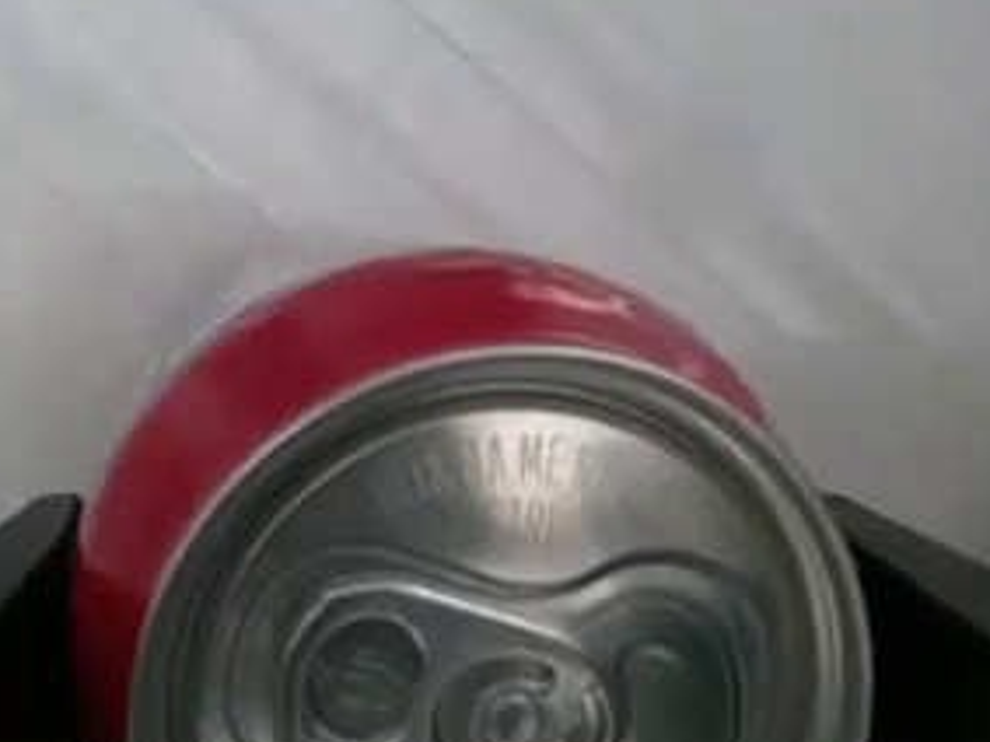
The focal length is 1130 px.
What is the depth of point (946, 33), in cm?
21.9
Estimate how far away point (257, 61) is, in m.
0.202
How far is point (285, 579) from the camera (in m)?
0.082
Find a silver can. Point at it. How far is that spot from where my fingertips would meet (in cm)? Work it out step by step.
Where the fingertips would meet: pixel (464, 549), depth: about 10.9 cm
Silver can: pixel (501, 691), depth: about 8.5 cm
Ahead = object depth - fingertip depth = 8.5 - 10.9 = -2.4 cm
Right of the fingertips: about 0.1 cm
Down from the fingertips: about 0.7 cm
Straight-line distance = sqrt(ahead^2 + right^2 + down^2) = sqrt((-2.4)^2 + 0.1^2 + 0.7^2) = 2.5 cm
